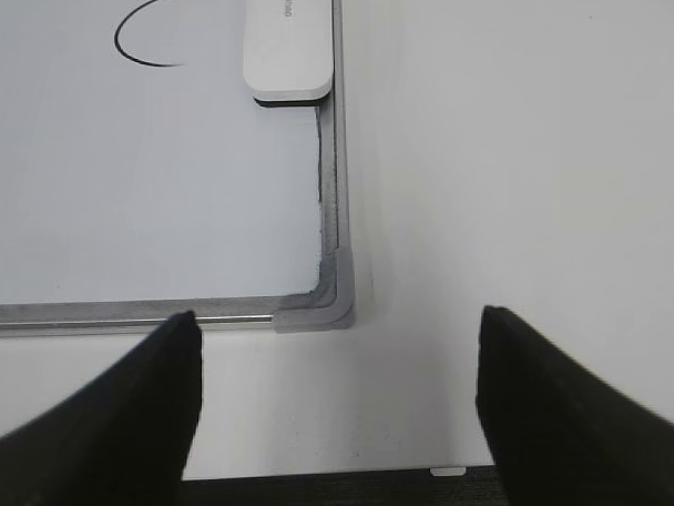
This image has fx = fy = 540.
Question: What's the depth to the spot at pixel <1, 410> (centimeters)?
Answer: Close to 30.9 centimeters.

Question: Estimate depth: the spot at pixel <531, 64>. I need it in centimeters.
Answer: I'd say 39.7 centimeters.

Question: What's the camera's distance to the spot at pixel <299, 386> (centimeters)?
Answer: I'd say 31.0 centimeters.

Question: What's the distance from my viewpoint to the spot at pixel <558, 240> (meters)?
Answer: Somewhere near 0.341 meters.

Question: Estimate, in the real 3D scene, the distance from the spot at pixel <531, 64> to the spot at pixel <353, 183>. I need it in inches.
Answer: My estimate is 6.5 inches.

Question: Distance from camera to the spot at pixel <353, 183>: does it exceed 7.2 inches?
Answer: yes

